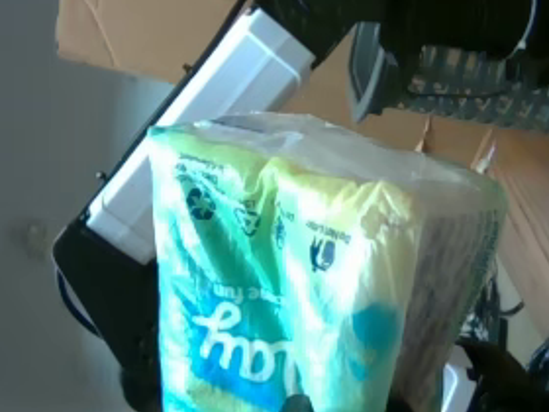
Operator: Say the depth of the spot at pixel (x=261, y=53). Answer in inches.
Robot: Roughly 15.8 inches.
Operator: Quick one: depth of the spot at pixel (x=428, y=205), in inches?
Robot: Approximately 3.2 inches.
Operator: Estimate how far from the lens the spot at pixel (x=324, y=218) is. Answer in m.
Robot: Looks like 0.083 metres.
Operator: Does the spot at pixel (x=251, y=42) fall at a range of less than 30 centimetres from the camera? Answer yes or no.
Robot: no
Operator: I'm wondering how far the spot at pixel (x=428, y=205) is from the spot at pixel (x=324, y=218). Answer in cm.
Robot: Best guess: 1.4 centimetres.
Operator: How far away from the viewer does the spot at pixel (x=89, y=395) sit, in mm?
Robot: Maybe 4667 millimetres.
